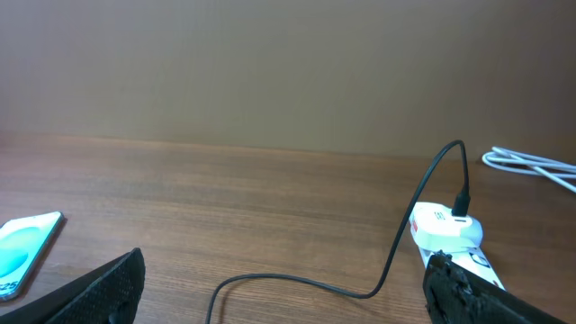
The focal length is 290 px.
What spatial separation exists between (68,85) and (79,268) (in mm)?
492

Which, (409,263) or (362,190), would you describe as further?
(362,190)

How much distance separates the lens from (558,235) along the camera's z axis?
0.39 meters

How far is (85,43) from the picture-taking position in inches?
23.29

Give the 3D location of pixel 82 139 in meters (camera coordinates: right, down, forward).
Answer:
(-0.472, -0.049, 0.673)

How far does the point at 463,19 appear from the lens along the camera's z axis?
48.4 centimetres

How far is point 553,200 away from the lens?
0.47 metres

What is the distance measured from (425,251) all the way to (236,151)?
412mm

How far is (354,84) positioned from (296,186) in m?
0.23

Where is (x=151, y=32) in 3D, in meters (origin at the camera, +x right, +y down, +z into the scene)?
(-0.260, -0.250, 0.565)

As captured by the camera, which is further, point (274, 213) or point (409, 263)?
point (274, 213)

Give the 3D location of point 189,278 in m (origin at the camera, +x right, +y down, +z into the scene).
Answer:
(-0.105, 0.128, 0.317)

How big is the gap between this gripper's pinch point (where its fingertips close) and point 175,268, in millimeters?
279

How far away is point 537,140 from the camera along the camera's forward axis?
0.56 m

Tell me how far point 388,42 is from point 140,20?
0.47 meters

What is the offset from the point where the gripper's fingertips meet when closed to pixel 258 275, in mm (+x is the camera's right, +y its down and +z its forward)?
(-29, 91, 226)

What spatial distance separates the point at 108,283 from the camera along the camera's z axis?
0.249ft

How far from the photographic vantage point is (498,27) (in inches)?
19.02

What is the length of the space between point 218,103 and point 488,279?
1.731ft

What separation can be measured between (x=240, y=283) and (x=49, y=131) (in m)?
0.68

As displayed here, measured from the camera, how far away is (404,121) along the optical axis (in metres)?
0.57

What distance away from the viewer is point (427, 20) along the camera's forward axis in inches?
19.38

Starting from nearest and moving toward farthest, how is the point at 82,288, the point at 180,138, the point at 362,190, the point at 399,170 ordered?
the point at 82,288 < the point at 362,190 < the point at 399,170 < the point at 180,138

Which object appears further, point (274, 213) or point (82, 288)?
point (274, 213)

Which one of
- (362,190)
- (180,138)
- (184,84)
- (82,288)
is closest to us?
(82,288)

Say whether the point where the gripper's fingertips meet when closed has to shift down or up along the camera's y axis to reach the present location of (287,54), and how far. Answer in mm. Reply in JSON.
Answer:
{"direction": "up", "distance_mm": 235}

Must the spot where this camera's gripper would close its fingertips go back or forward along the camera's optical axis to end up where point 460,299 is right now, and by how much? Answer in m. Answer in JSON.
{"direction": "back", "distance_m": 0.019}
